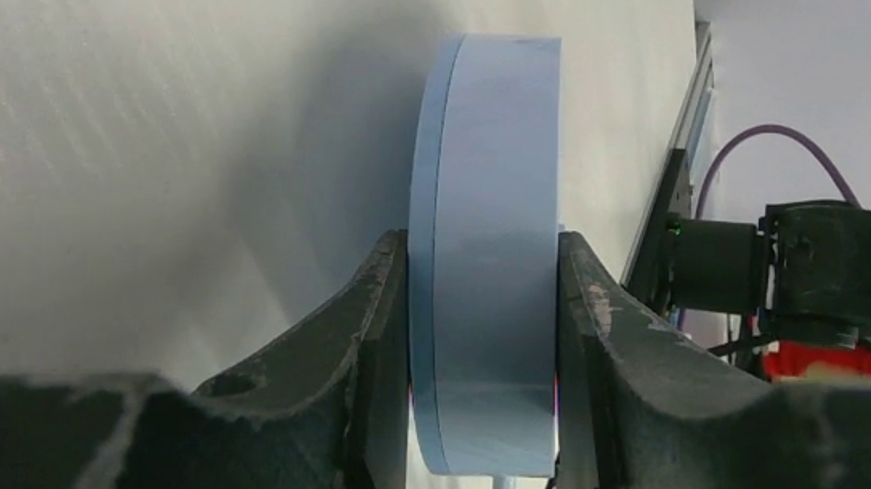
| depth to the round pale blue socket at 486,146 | 12.9 cm. |
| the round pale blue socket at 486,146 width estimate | 2.6 cm. |
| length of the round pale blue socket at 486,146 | 8.9 cm. |
